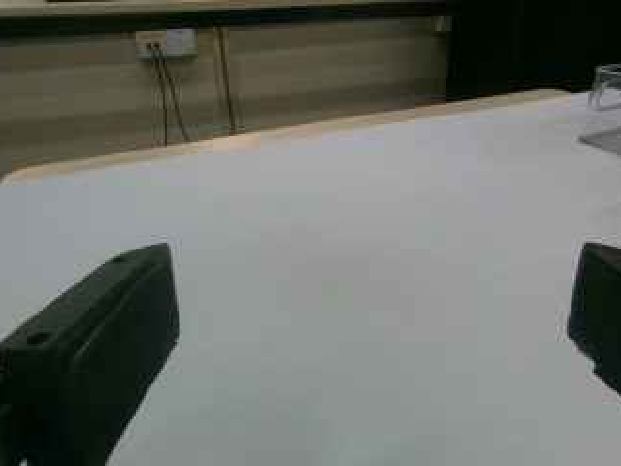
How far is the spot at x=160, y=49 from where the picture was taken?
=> 130.4 centimeters.
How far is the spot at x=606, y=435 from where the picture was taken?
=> 16.1 centimeters.
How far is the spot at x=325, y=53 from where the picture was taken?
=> 157.3 centimeters.
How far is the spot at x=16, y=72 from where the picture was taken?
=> 120.1 centimeters.
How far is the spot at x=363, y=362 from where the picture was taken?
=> 19.8 centimeters.
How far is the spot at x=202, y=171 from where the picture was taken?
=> 38.3 centimeters.
